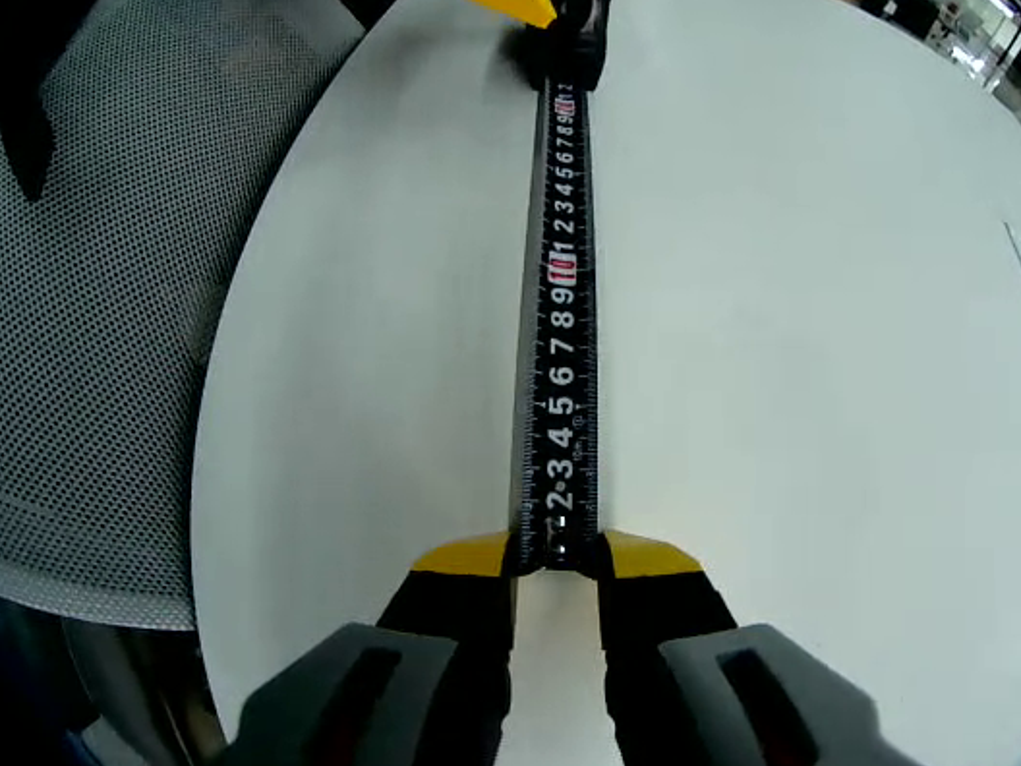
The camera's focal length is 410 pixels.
| the black tape measure at (557, 529) depth estimate (cm) | 10.7 |
| the black tape measure at (557, 529) est. width (cm) | 2.3 |
